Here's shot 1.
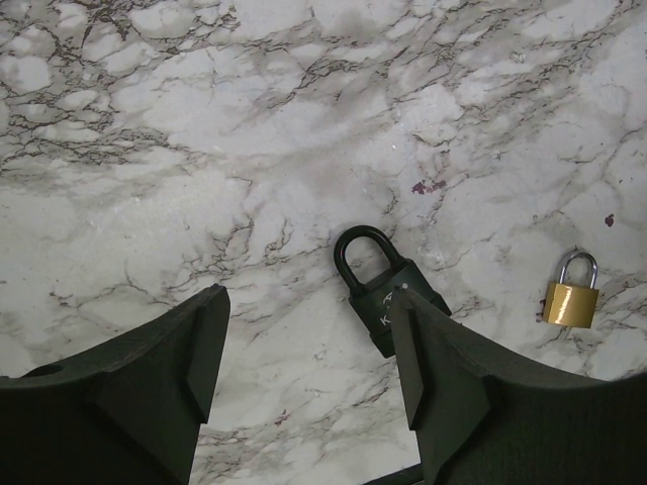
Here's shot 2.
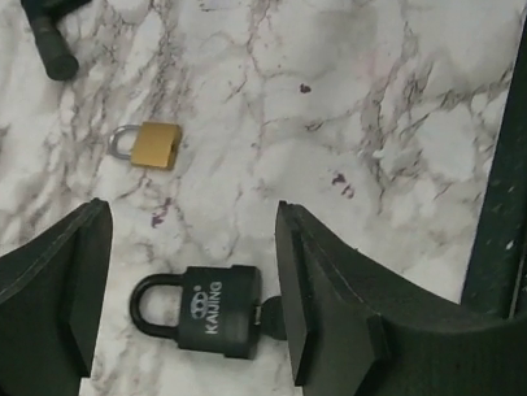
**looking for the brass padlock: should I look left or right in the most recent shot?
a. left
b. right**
a.

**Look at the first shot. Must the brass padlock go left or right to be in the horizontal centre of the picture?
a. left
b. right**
a.

